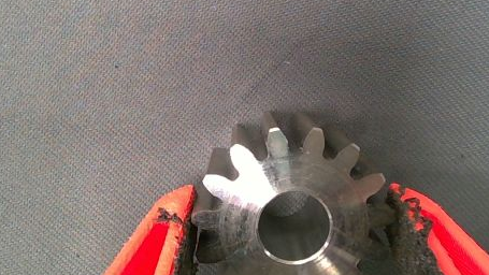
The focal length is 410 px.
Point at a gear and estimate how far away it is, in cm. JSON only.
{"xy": [284, 225], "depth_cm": 9.0}
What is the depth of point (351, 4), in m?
0.103
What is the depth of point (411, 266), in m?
0.078
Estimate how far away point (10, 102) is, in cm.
10.3
